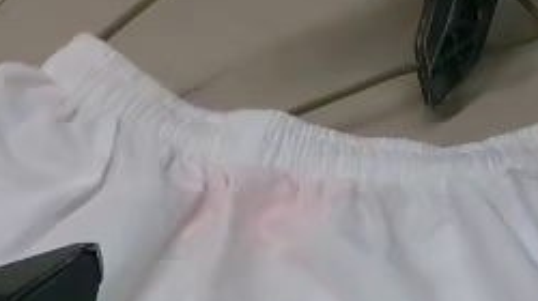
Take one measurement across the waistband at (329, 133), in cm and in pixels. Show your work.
Real size ≈ 22.2 cm
Endpoints: (57, 83), (529, 171)
Size in pixels = √((529 - 57)² + (171 - 83)²) = 480 px
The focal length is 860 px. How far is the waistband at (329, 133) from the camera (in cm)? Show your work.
Distance = focal length · real size / size in pixels = 860 · 22.2 / 480 = 39.8 cm
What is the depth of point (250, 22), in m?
0.496
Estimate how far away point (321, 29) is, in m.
0.482
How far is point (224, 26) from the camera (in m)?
0.495
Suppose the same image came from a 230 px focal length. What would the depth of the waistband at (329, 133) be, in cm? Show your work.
Distance = focal length · real size / size in pixels = 230 · 22.2 / 480 = 10.6 cm
